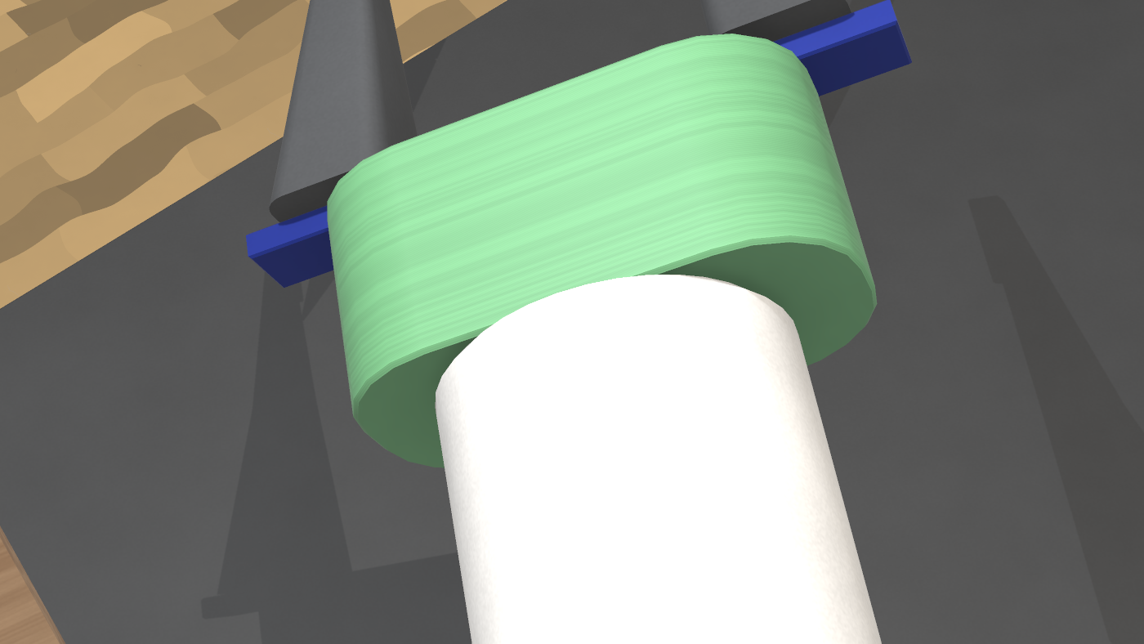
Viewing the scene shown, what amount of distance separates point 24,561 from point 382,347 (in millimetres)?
272

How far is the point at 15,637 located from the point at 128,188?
1281 mm

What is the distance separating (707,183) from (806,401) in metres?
0.041

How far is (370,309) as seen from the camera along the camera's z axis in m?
0.338

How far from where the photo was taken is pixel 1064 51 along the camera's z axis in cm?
67.1

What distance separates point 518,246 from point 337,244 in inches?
1.65

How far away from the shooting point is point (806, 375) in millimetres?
328

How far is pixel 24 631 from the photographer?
1.503 ft

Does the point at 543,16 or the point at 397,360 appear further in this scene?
the point at 543,16

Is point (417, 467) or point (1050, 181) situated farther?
point (1050, 181)

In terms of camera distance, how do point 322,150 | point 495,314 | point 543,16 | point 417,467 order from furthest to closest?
point 543,16 > point 417,467 > point 322,150 > point 495,314

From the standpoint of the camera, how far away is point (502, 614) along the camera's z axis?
0.986ft

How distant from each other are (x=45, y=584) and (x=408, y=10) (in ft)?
4.317

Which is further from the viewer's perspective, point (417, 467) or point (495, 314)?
point (417, 467)

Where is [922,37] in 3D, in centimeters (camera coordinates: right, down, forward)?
(12.6, -10.3, 67.7)

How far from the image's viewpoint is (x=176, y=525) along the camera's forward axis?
0.568m

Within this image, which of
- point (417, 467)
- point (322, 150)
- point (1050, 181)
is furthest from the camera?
point (1050, 181)

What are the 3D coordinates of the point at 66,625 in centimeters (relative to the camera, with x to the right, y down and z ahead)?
(-14.8, 8.9, 54.9)

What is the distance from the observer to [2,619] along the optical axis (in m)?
0.450

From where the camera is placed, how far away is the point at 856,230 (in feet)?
1.109

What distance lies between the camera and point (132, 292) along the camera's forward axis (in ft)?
2.032

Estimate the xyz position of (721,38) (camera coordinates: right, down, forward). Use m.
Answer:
(0.027, -0.051, 0.336)

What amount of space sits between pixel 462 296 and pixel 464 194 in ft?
0.067
